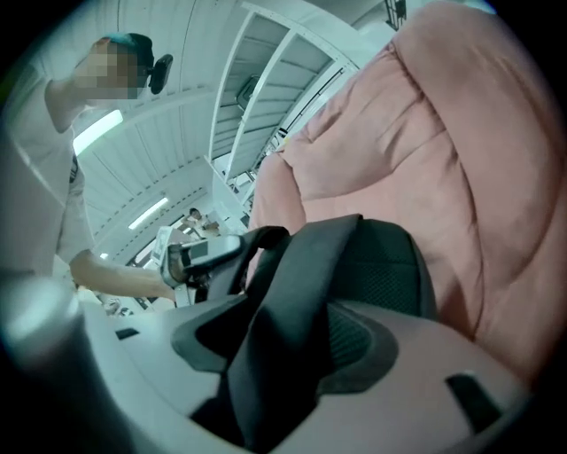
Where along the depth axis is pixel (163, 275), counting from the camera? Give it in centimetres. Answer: around 15 centimetres
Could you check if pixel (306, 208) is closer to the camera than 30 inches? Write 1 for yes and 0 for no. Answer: 1
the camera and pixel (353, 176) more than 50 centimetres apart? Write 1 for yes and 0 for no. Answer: 0
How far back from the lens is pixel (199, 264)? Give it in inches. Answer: around 6 inches
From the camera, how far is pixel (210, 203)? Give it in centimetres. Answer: around 459 centimetres
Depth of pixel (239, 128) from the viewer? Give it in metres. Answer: around 1.00 metres
